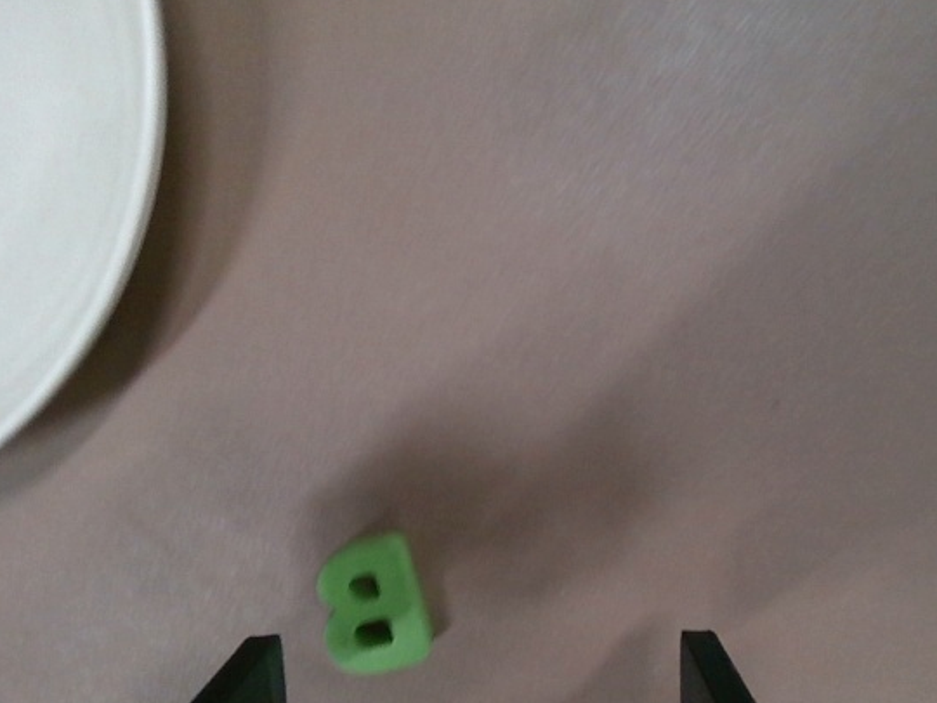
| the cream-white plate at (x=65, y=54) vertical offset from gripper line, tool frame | 13.7 cm up |
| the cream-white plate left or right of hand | left |
